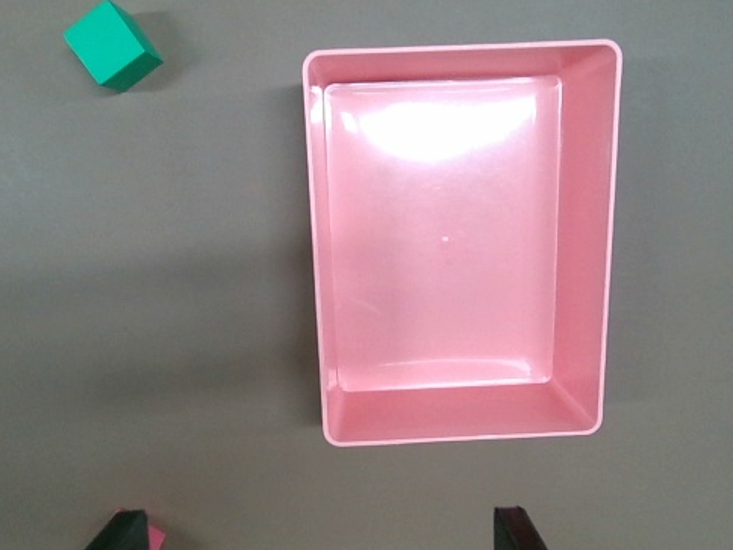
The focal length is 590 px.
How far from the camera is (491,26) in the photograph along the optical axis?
1.754 feet

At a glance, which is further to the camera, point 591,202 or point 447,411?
point 447,411

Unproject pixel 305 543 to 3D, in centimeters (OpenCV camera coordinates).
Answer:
(-6.8, 29.7, 63.3)

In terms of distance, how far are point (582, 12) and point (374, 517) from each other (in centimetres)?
54.0

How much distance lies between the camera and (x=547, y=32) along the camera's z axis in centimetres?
53.6

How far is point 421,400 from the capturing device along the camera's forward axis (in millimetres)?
576

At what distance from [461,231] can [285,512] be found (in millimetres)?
355

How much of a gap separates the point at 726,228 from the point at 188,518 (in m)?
0.631

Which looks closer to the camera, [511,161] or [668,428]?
[511,161]

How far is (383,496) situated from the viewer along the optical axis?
623 millimetres

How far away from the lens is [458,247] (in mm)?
572

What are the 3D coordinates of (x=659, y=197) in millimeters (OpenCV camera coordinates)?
(281, -74, 567)

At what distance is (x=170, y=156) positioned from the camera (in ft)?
1.807

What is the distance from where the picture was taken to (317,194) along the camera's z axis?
0.509m

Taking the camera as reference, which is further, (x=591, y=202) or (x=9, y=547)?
(x=9, y=547)

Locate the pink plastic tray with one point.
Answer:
(603, 241)

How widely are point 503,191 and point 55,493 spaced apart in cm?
56.5

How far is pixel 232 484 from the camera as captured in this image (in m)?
0.617
